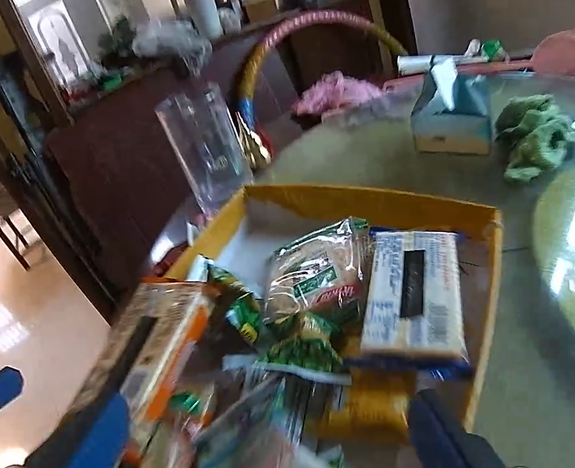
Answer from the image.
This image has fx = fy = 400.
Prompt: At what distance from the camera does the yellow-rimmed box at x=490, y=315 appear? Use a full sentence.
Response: The image puts the yellow-rimmed box at x=490, y=315 at a depth of 8.0 inches.

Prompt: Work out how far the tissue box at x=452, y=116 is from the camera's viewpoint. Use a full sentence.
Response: The range from the camera to the tissue box at x=452, y=116 is 15.2 inches.

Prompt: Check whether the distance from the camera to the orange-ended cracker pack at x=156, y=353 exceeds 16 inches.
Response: no

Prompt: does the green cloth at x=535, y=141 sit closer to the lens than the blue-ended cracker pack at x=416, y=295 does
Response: no

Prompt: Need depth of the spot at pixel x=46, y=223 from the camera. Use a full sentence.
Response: Relative to the camera, the spot at pixel x=46, y=223 sits at a depth of 43.9 inches.

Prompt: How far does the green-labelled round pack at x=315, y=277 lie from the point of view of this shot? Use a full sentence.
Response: The distance between the lens and the green-labelled round pack at x=315, y=277 is 10.9 inches.

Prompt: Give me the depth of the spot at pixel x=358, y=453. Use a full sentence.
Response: The distance from the camera to the spot at pixel x=358, y=453 is 7.7 inches.

